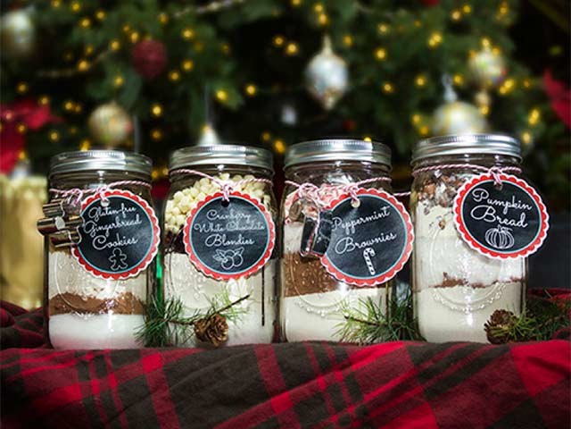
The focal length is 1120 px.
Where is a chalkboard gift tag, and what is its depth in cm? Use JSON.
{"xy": [368, 238], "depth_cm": 92.1}
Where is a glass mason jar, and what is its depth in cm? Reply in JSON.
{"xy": [442, 248], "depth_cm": 90.0}
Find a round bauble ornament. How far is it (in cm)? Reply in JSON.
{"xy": [326, 76], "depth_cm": 180.0}
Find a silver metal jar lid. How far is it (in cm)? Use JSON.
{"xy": [467, 146], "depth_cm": 91.1}
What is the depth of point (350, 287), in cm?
91.1
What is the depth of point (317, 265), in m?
0.92
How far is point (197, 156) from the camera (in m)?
0.95
